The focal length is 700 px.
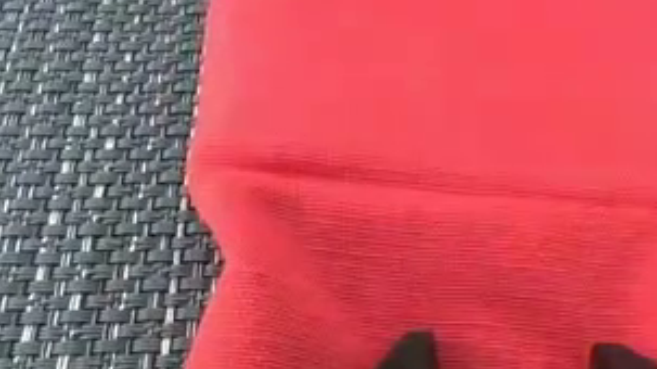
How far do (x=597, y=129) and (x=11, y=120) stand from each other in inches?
4.11

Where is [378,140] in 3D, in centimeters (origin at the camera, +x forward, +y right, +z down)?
(12.2, 0.9, -0.7)

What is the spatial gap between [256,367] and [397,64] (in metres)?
0.061

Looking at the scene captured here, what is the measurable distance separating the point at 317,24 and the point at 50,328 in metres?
0.070

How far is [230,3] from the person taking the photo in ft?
0.462

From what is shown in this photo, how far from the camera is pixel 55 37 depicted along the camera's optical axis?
5.81 inches

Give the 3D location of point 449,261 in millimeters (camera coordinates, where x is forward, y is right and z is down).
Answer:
(109, 19, 12)

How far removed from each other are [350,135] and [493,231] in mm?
30

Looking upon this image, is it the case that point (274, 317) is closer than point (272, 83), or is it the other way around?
point (274, 317)

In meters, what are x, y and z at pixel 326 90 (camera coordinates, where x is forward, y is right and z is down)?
(0.128, 0.000, -0.016)

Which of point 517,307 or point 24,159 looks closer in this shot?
point 517,307

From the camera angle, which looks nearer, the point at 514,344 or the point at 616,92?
the point at 514,344

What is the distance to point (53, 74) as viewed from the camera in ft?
0.467

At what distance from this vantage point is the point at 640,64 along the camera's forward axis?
12.7cm

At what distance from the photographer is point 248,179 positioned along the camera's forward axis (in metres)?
0.118

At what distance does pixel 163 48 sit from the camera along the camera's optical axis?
0.145 m

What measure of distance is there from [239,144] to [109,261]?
1.11 inches

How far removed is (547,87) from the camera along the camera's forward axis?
126 mm

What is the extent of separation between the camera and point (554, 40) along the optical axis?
13.2 cm

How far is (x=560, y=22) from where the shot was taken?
0.134 m

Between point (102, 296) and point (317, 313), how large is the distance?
1.40 inches
